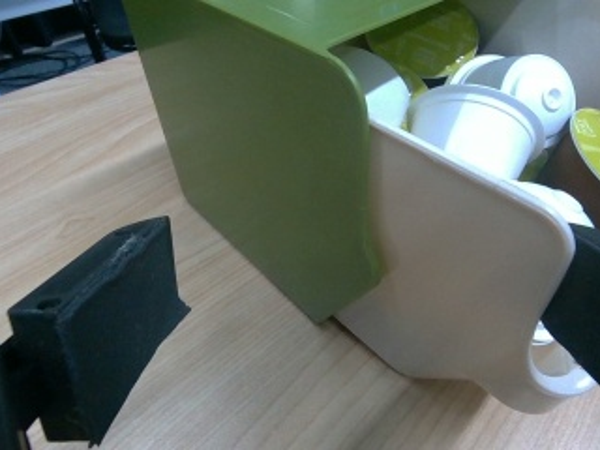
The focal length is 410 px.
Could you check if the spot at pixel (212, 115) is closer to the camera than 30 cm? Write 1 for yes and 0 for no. 1
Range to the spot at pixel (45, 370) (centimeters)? Maybe 6.3 cm.
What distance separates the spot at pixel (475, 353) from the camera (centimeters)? Close to 10.2 cm.
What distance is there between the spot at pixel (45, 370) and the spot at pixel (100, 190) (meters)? Straight line: 0.220 m.
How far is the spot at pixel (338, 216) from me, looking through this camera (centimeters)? Maybe 12.6 cm.
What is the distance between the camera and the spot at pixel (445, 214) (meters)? Its depth is about 0.084 m.
